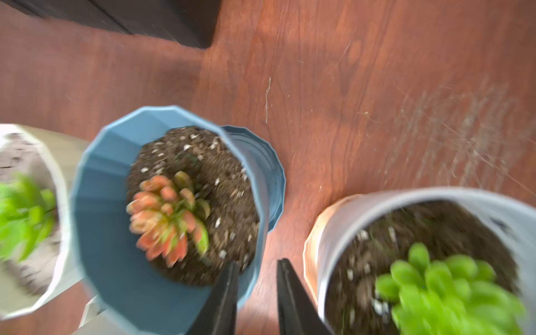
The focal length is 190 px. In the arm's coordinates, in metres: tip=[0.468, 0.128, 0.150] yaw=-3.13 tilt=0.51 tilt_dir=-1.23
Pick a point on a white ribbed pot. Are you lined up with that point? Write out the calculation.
White ribbed pot: pixel (60, 149)
Going straight down, the gripper lands at: (267, 249)
Offset right in the image ≈ -0.154 m
Offset up in the image ≈ 0.061 m
Image right, in the arm's axes = (cos(yaw), sin(yaw)) = (cos(-3.13), sin(-3.13)) = (-1.000, -0.012)
Image up, in the arm's axes = (-sin(yaw), cos(yaw)) = (0.012, -1.000)
Move = offset right × image right + offset up × image up = -0.154 × (-1.000, -0.012) + 0.061 × (0.012, -1.000) = (0.155, -0.059) m
Target = tip + move = (0.468, 0.128) + (0.155, -0.059) = (0.623, 0.069) m
Length of the move = √(0.155² + (-0.059)²) = 0.166 m
Lined up (within 0.02 m)? 0.166 ≥ 0.02, so no
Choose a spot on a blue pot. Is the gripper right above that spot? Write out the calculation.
Blue pot: pixel (153, 305)
Going straight down, the gripper lands at: (267, 249)
Offset right in the image ≈ -0.082 m
Offset up in the image ≈ -0.044 m
Image right, in the arm's axes = (cos(yaw), sin(yaw)) = (cos(-3.13), sin(-3.13)) = (-1.000, -0.012)
Image up, in the arm's axes = (-sin(yaw), cos(yaw)) = (0.012, -1.000)
Move = offset right × image right + offset up × image up = -0.082 × (-1.000, -0.012) + (-0.044) × (0.012, -1.000) = (0.081, 0.045) m
Target = tip + move = (0.468, 0.128) + (0.081, 0.045) = (0.549, 0.173) m
Length of the move = √(0.081² + 0.045²) = 0.093 m
Lined up (within 0.02 m)? 0.093 ≥ 0.02, so no
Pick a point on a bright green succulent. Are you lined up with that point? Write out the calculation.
Bright green succulent: pixel (40, 203)
Going straight down, the gripper lands at: (267, 249)
Offset right in the image ≈ -0.202 m
Offset up in the image ≈ 0.018 m
Image right, in the arm's axes = (cos(yaw), sin(yaw)) = (cos(-3.13), sin(-3.13)) = (-1.000, -0.012)
Image up, in the arm's axes = (-sin(yaw), cos(yaw)) = (0.012, -1.000)
Move = offset right × image right + offset up × image up = -0.202 × (-1.000, -0.012) + 0.018 × (0.012, -1.000) = (0.202, -0.016) m
Target = tip + move = (0.468, 0.128) + (0.202, -0.016) = (0.670, 0.112) m
Length of the move = √(0.202² + (-0.016)²) = 0.203 m
Lined up (within 0.02 m)? 0.203 ≥ 0.02, so no
